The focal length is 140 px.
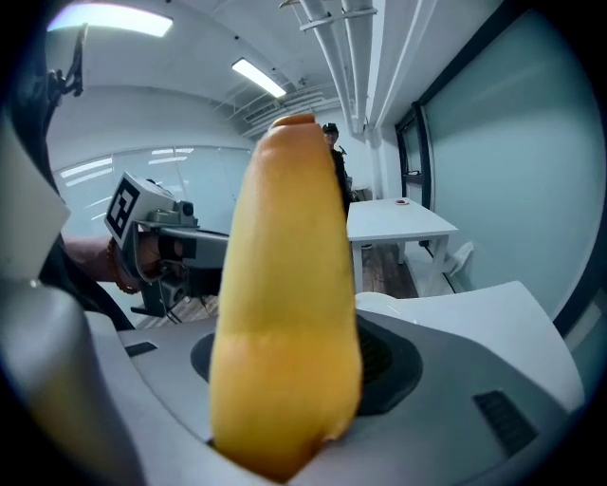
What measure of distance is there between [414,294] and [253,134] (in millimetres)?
4673

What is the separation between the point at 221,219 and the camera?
9.389 feet

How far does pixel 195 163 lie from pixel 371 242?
3.220m

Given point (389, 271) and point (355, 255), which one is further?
point (389, 271)

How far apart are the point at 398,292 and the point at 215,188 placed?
11.589 ft

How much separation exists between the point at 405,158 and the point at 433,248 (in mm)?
1464

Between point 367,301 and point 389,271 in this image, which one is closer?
point 367,301

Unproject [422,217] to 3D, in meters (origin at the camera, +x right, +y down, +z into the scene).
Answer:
(0.726, -0.141, 0.746)

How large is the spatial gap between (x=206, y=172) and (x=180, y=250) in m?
3.310

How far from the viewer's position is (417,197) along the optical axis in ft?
5.644

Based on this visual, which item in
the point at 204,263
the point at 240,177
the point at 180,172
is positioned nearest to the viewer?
the point at 204,263

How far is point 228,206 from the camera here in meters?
3.000

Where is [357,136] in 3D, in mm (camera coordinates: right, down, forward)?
(1175, -2388, 2768)

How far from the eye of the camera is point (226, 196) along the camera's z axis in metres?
2.936

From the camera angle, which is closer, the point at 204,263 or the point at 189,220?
the point at 204,263

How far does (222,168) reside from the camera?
2.760m

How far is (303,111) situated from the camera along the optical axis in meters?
2.693

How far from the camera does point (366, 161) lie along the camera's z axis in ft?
9.729

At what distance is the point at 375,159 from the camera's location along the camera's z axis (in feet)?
8.428

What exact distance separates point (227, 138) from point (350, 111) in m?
2.765

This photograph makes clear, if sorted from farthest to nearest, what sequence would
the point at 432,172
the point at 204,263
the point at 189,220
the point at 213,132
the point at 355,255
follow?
the point at 213,132 > the point at 432,172 > the point at 355,255 > the point at 189,220 > the point at 204,263

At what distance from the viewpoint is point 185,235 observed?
0.327 feet

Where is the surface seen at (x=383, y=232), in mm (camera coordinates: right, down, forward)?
(405, -44, 693)
